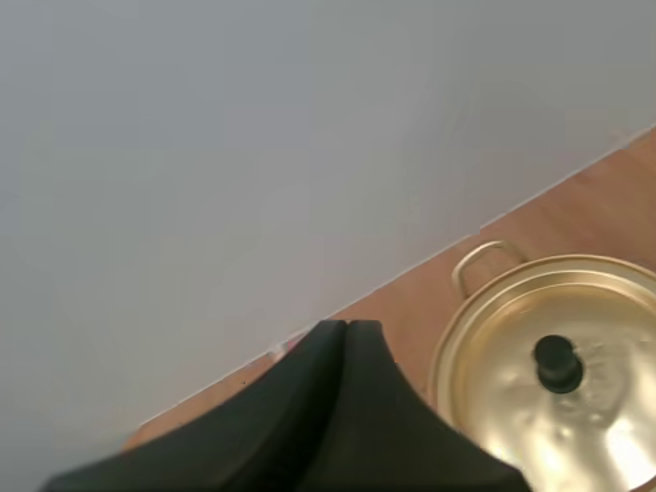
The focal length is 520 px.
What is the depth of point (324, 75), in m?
0.36
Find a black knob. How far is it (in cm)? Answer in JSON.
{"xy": [559, 366], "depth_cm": 28.3}
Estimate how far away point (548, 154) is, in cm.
48.0
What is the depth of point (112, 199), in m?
0.36
